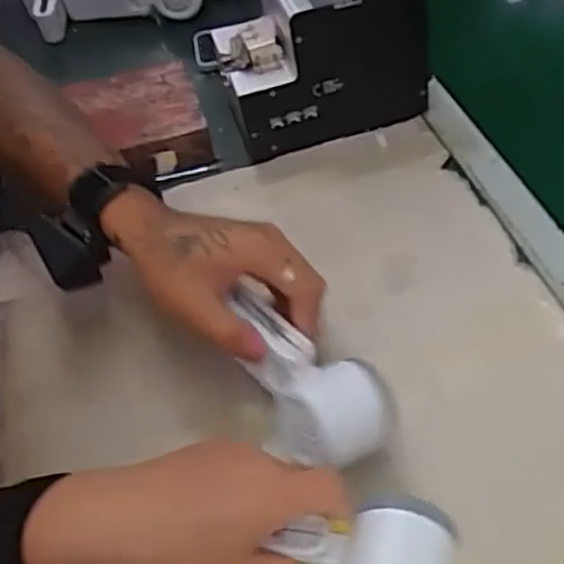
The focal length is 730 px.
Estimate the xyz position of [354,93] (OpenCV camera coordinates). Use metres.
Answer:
(0.067, -0.173, 0.649)

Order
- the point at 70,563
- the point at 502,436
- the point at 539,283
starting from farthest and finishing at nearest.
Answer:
the point at 539,283, the point at 502,436, the point at 70,563

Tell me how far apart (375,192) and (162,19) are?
1.270ft

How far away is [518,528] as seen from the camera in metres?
0.434

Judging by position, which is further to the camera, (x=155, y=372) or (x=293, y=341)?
(x=155, y=372)

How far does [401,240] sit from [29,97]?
30.4 cm

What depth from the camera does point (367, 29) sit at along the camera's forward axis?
599 mm

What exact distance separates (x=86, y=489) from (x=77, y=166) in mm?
244

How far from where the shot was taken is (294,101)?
2.088 ft

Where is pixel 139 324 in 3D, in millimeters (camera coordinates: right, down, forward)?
(-104, 29, 585)

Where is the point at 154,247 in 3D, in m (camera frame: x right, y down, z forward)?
(-0.081, -0.025, 0.498)

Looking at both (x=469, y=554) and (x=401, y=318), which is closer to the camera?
(x=469, y=554)

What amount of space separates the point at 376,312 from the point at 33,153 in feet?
0.897

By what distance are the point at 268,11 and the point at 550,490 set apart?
0.490 m

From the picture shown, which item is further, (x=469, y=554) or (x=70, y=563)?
(x=469, y=554)

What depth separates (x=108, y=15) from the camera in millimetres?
860

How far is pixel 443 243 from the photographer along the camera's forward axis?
1.917 ft

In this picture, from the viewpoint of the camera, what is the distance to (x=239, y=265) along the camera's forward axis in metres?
0.486

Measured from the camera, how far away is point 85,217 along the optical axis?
540 mm

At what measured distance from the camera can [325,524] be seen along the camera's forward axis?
1.336 feet

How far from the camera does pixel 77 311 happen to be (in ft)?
1.965

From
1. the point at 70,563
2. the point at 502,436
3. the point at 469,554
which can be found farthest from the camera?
the point at 502,436

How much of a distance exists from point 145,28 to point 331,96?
1.057 ft
